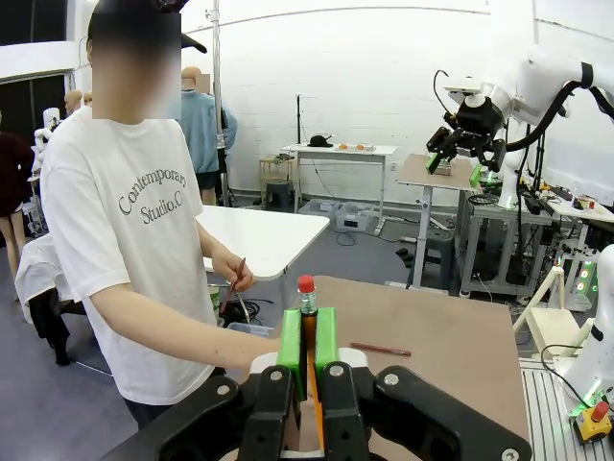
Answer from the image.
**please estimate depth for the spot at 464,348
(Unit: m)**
0.742 metres

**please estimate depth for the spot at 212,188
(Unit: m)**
2.820 metres

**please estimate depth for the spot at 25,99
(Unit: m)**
3.044 metres

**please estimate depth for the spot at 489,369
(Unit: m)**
0.669 metres

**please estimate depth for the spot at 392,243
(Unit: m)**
3.462 metres

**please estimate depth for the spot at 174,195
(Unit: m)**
0.631 metres

